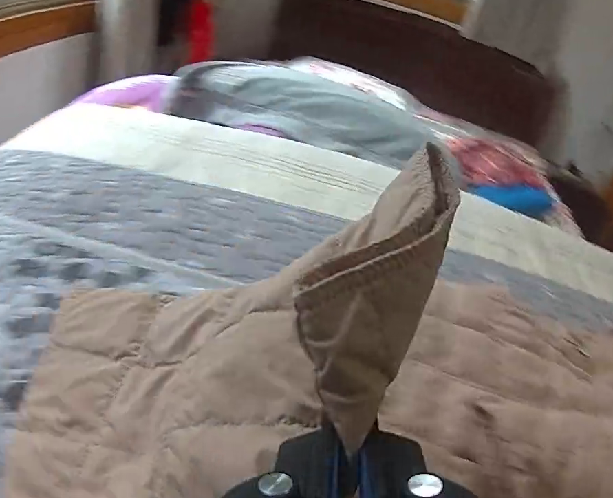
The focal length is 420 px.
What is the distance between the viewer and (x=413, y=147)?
2.879ft

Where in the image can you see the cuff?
[380,291]

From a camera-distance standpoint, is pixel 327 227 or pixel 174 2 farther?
pixel 174 2

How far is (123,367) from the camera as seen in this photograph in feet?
0.85

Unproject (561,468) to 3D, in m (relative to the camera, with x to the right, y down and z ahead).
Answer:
(0.186, 0.158, 0.240)

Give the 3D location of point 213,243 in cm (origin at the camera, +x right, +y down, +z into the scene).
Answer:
(-8.8, -0.7, 39.8)

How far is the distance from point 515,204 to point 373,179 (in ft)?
3.42

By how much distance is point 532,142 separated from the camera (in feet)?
7.87

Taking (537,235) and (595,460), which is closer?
(595,460)

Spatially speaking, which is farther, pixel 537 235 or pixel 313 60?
pixel 313 60

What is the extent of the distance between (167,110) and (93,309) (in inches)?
26.60

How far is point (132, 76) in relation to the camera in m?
1.68

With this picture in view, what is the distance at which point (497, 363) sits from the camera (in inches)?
12.99

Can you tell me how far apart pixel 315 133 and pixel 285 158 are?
0.29 metres

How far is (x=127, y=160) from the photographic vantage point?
1.683ft

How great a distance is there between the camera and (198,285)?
346 millimetres

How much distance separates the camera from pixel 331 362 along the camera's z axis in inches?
3.72
